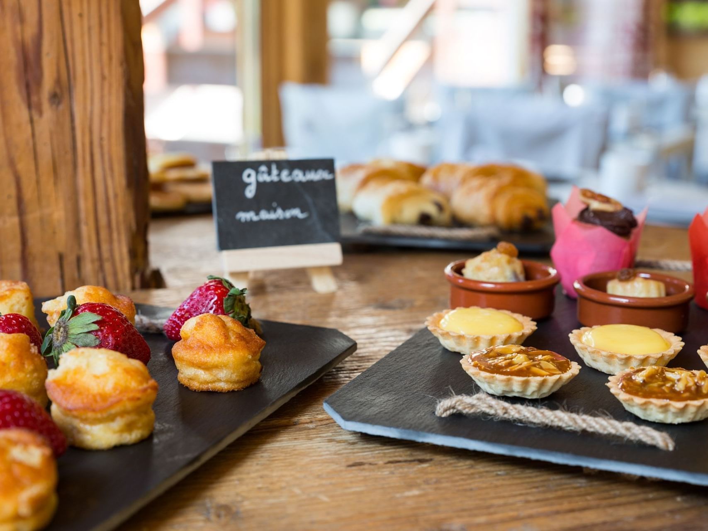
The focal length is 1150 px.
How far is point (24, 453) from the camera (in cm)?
43.6
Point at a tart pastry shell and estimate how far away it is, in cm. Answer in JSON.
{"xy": [519, 381], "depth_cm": 53.2}
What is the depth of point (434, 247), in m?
0.914
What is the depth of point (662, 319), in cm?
63.5
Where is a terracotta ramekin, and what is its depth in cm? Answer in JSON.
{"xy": [633, 305], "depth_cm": 63.1}
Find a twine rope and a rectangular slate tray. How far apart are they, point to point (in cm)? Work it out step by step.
Twine rope: at (552, 417), depth ≈ 50.8 cm
Rectangular slate tray: at (392, 241), depth ≈ 90.7 cm
Difference across the image ≈ 10.4 cm
Depth difference = 90.7 - 50.8 = 39.9 cm
Straight-line distance = √(difference across the image² + depth difference²) = √(10.4² + 39.9²) = 41.2 cm
